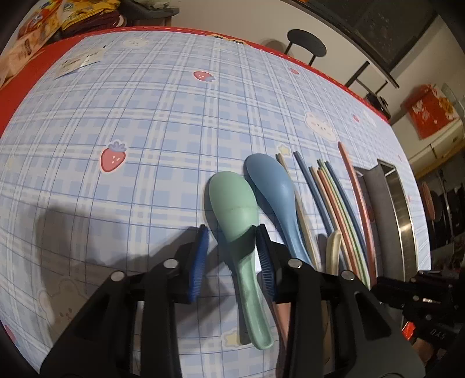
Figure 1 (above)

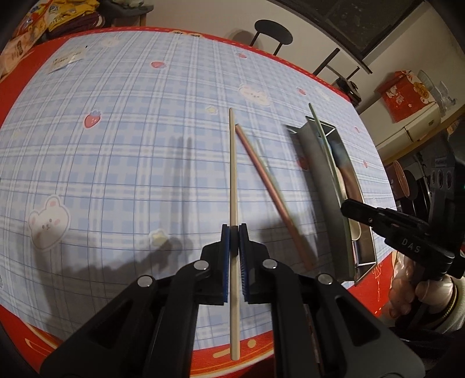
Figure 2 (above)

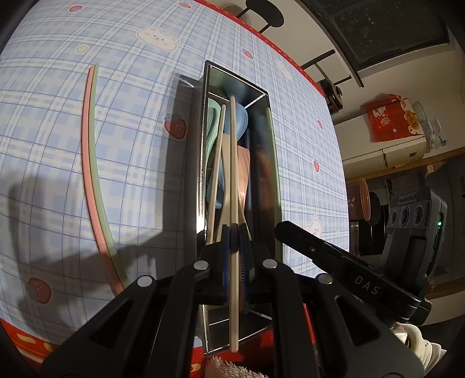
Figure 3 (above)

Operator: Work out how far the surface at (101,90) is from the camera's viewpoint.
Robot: Looks like 121 mm.
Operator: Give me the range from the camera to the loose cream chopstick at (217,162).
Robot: 156 mm or so.
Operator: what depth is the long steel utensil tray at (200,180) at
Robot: I'd estimate 130 mm.
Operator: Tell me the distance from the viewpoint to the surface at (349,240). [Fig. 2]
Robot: About 205 mm from the camera.
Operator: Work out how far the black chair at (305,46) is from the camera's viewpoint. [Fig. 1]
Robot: 715 mm.
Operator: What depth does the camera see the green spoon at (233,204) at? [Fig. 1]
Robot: 126 mm.
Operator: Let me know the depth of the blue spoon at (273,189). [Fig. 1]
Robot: Maybe 149 mm.
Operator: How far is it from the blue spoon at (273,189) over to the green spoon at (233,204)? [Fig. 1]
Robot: Roughly 42 mm in a straight line.
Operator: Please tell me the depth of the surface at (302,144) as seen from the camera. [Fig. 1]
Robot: About 209 mm from the camera.
